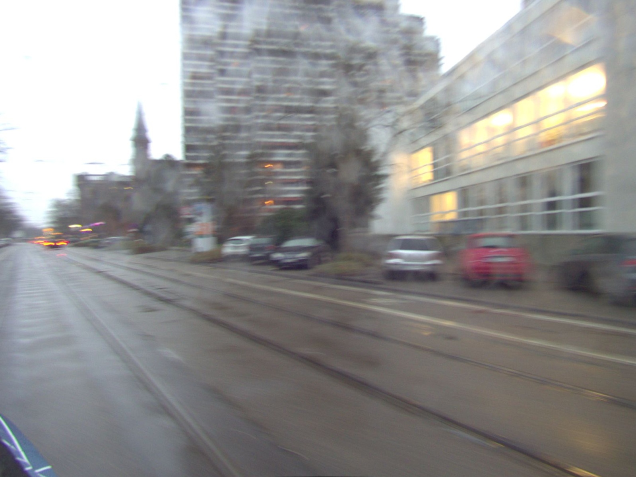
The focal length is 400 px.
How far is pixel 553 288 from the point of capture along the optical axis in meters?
10.2

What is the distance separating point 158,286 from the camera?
12.0 meters

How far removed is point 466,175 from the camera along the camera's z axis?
24.4 metres

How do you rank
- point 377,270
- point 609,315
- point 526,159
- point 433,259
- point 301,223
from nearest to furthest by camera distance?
point 609,315, point 433,259, point 377,270, point 526,159, point 301,223

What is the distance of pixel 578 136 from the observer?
16.2m

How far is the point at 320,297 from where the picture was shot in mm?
8989

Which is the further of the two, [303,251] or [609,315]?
[303,251]

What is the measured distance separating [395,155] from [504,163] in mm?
12765

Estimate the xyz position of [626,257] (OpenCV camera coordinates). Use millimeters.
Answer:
(5955, 354, 7540)

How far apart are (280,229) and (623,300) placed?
23.9 meters

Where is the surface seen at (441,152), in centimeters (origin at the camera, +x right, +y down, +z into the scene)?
(868, -586, 2760)

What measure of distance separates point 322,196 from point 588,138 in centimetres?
1315

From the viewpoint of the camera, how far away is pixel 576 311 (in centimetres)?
703

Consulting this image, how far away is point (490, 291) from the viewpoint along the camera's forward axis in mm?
10020

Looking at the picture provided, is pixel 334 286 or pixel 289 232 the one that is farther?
pixel 289 232

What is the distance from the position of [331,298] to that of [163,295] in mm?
4356

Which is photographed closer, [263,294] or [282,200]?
[263,294]

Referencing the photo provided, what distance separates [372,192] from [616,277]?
1493cm

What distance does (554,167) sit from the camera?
17466mm

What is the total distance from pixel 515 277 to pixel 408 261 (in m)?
3.08

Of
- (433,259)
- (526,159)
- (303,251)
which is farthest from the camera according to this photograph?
(526,159)

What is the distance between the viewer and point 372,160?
20.7 metres

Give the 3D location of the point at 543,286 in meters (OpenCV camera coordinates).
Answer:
(5.89, 1.21, 10.27)
